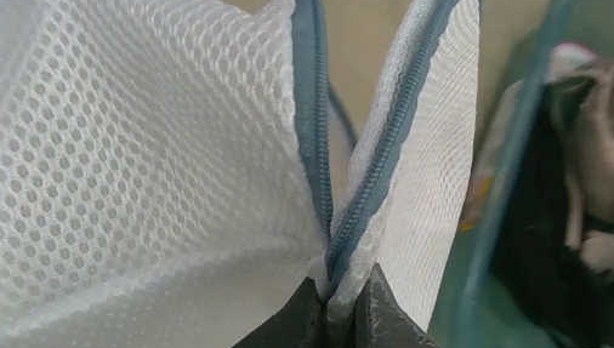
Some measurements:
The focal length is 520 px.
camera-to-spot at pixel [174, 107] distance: 6.2 inches
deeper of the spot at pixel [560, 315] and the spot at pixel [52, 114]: the spot at pixel [560, 315]
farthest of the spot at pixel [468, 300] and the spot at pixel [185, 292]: the spot at pixel [468, 300]
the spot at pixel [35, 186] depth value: 6.1 inches
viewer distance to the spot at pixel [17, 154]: 6.1 inches
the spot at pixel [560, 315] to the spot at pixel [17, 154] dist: 12.5 inches
